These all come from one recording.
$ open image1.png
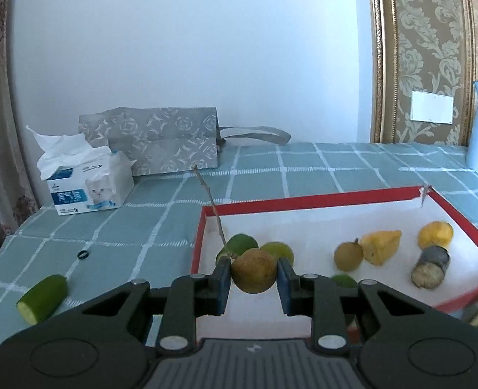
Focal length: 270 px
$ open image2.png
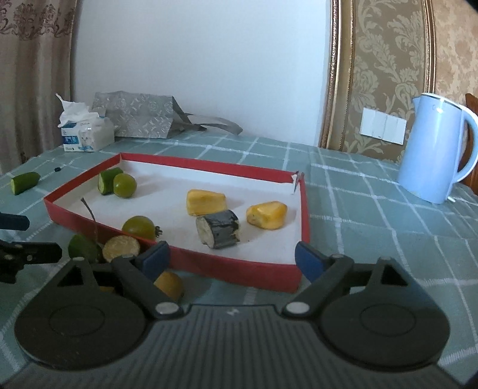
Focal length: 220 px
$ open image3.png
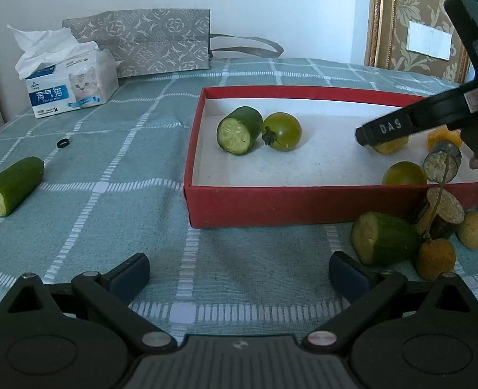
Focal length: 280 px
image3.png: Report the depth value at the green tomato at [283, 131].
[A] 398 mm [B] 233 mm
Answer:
B
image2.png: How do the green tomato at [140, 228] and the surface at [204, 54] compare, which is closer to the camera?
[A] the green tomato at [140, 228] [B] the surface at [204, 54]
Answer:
A
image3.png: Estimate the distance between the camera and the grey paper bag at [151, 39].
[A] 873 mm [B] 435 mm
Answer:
B
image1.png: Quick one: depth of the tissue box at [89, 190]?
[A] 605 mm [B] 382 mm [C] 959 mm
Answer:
B
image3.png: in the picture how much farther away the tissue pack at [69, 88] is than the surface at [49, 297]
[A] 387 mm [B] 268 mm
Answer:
B
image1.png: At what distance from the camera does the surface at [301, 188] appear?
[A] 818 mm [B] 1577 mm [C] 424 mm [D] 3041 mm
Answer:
C
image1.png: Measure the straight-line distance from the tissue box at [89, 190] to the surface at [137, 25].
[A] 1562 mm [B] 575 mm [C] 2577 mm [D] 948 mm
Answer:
B
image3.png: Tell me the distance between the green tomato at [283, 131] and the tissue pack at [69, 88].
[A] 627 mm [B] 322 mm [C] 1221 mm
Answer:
B
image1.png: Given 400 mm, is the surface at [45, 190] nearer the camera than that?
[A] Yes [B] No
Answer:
B
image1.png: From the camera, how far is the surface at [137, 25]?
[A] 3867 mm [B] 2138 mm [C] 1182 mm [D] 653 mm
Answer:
D
